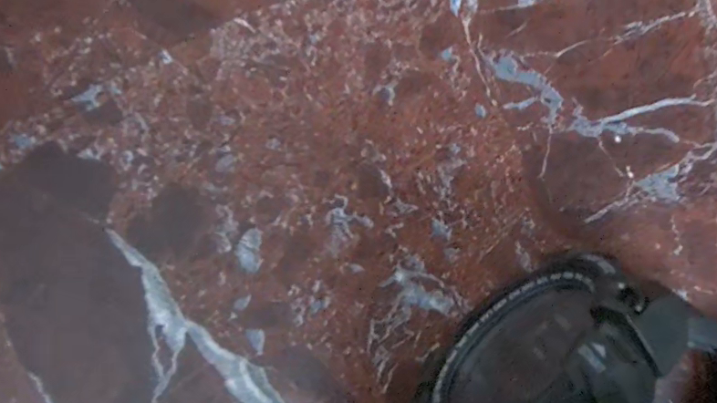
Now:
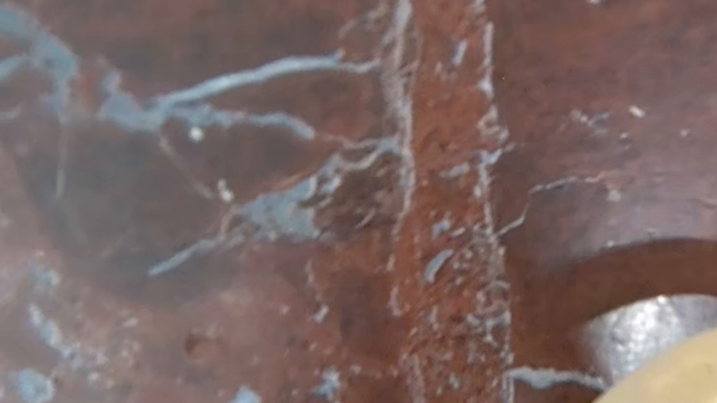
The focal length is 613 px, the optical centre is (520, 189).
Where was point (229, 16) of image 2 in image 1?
[639, 77]
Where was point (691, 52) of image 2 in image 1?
out of view
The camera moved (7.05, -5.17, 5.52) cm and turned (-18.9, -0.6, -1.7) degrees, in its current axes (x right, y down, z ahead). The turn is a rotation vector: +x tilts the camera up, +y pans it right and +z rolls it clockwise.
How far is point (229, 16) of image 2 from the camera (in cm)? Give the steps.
Same point in image 1: (639, 77)
Lens distortion: small, but non-square pixels can throw off triangulation
Depth: about 8.0 cm
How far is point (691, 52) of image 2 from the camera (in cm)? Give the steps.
Same point in image 1: out of view, so can't triangulate
Depth: about 8.7 cm
